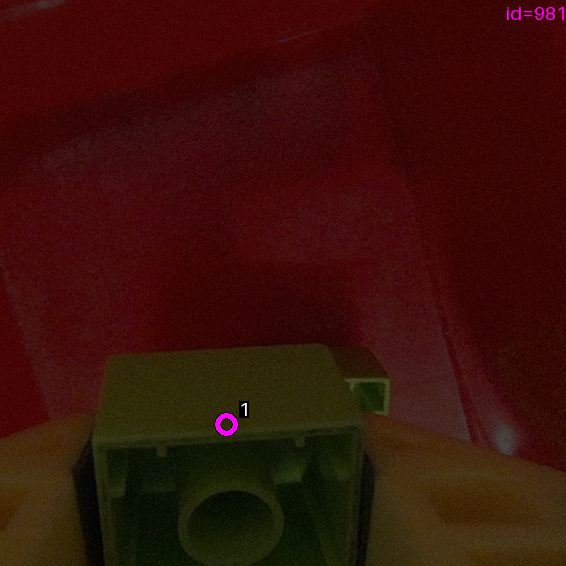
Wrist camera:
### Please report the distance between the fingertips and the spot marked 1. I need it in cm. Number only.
2.2

